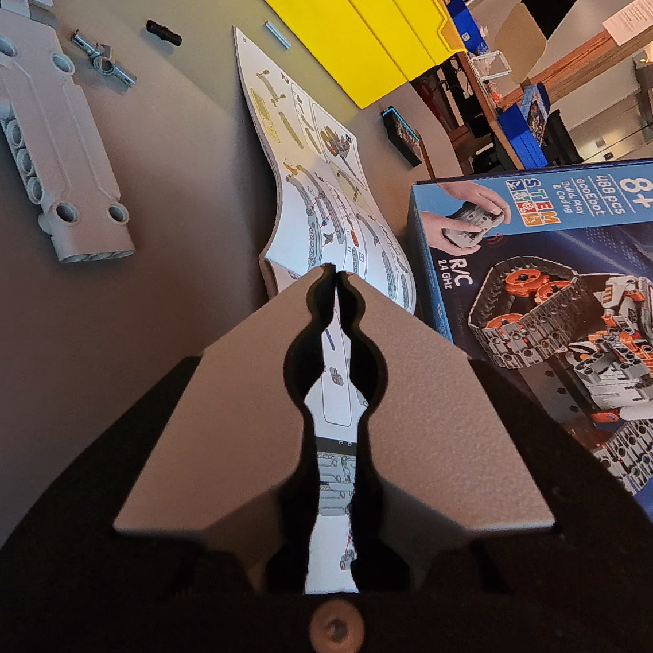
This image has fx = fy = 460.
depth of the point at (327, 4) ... 13.5 inches
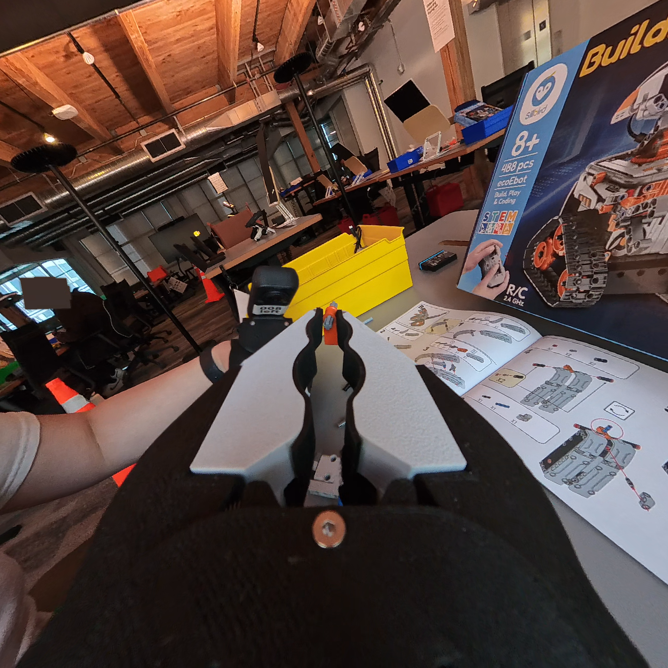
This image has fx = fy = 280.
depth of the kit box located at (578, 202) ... 8.9 inches
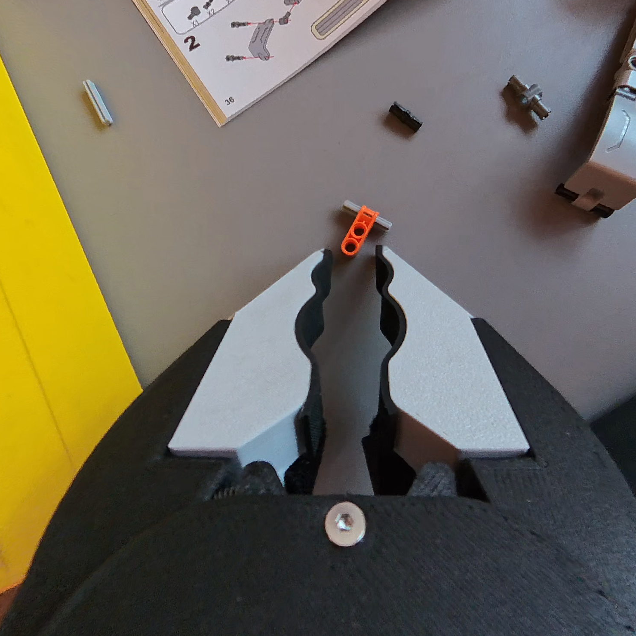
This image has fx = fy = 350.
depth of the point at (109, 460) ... 2.8 inches
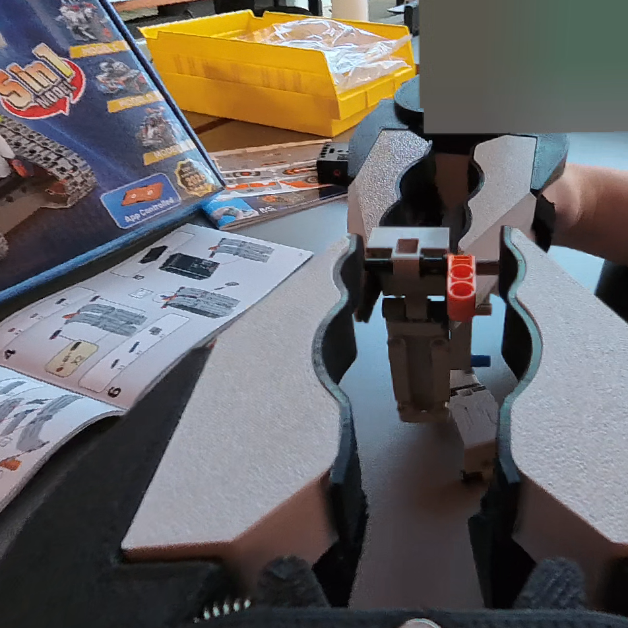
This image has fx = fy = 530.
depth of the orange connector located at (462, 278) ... 5.4 inches
